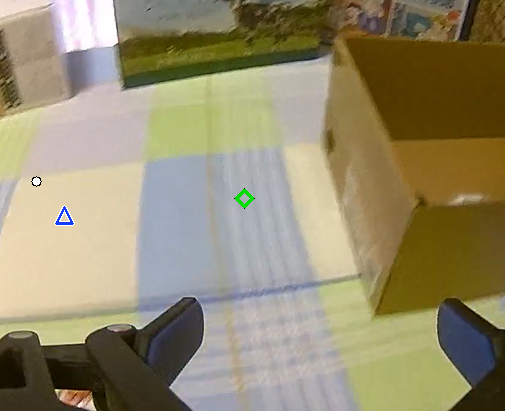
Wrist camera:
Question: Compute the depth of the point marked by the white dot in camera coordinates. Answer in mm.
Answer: 444

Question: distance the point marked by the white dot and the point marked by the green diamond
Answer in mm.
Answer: 225

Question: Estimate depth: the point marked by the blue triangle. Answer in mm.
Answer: 413

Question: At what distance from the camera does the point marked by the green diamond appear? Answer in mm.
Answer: 428

